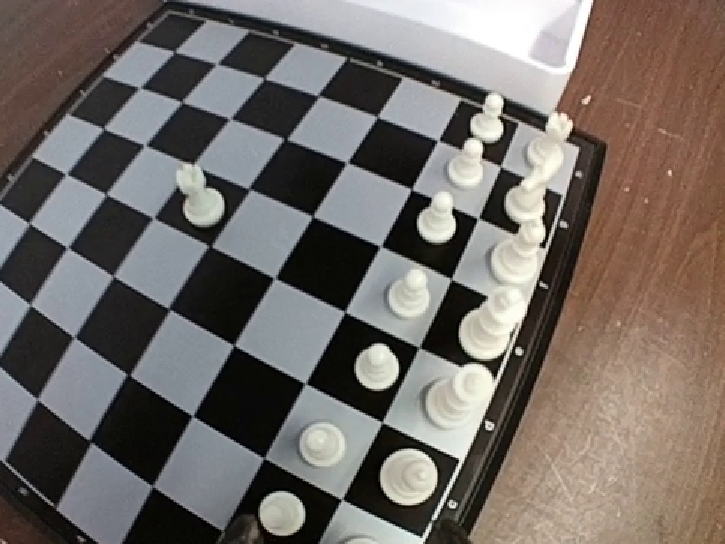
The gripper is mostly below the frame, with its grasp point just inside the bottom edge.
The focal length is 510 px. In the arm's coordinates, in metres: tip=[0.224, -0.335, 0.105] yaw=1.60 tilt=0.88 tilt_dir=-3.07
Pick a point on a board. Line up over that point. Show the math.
Board: pixel (128, 365)
Spot straight below the gripper: (354, 527)
Gap right in the picture ≈ -0.090 m
Gap up in the picture ≈ 0.058 m
Picture right, in the arm's axes = (cos(yaw), sin(yaw)) = (cos(1.60), sin(1.60)) = (-0.029, 1.000)
Picture up, in the arm's axes = (-sin(yaw), cos(yaw)) = (-1.000, -0.029)
Move = gap right × picture right + gap up × picture up = -0.090 × (-0.029, 1.000) + 0.058 × (-1.000, -0.029) = (-0.055, -0.092) m
Goal = tip + move = (0.224, -0.335) + (-0.055, -0.092) = (0.169, -0.427) m
Length of the move = √((-0.055)² + (-0.092)²) = 0.107 m
Lined up before moving (within 0.02 m)? 0.107 ≥ 0.02, so no
